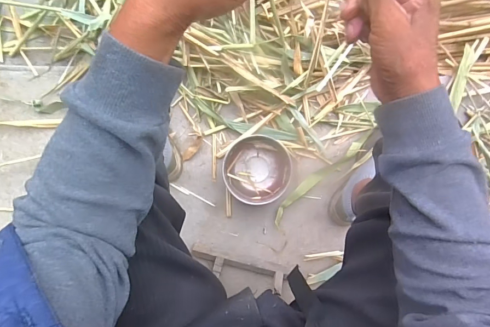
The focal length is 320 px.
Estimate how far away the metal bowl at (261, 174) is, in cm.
79.2
